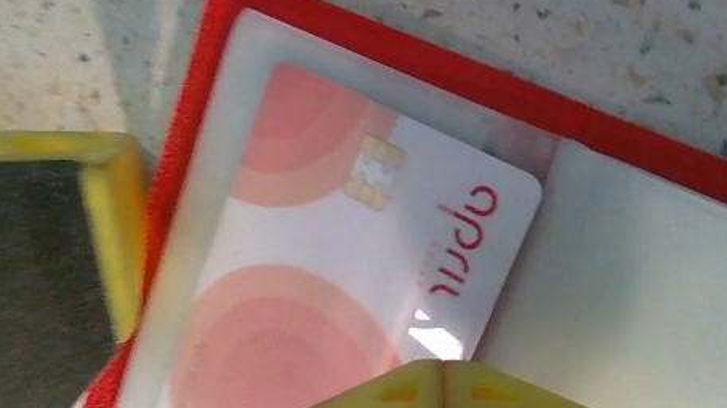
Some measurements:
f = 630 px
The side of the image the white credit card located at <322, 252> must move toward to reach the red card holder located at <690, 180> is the right.
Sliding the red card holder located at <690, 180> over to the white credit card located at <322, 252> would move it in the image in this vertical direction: down.
